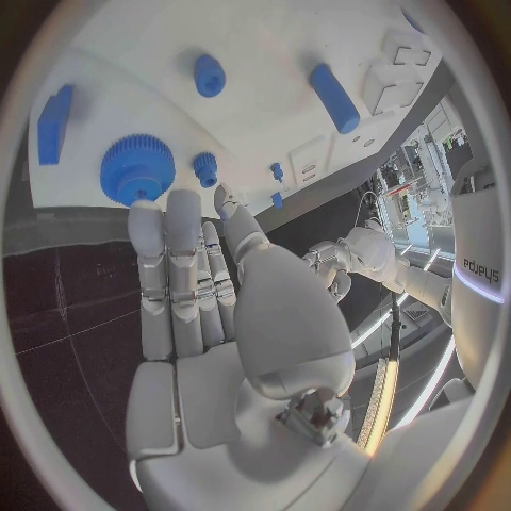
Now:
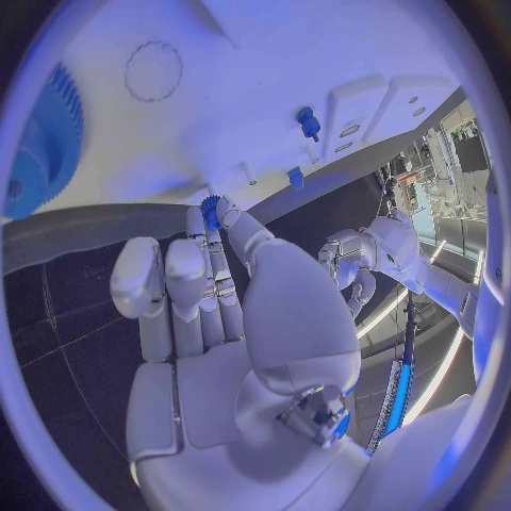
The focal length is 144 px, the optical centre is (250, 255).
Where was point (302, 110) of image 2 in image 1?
[273, 164]
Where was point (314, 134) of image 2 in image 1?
[279, 178]
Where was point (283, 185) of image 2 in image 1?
[268, 205]
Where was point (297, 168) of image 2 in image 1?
[278, 193]
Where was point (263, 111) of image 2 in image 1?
[250, 169]
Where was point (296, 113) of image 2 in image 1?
[269, 166]
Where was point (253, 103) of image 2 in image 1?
[244, 167]
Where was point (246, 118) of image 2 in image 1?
[241, 173]
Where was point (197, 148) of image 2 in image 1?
[215, 187]
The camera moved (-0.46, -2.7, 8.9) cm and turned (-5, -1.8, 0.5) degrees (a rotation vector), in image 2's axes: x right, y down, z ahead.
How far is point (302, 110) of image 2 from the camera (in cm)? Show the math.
Same point in image 1: (273, 164)
Lens distortion: too large to triangulate
Depth by eye ≈ 8.7 cm
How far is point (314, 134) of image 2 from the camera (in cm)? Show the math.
Same point in image 1: (279, 178)
Lens distortion: too large to triangulate
Depth by eye ≈ 9.2 cm
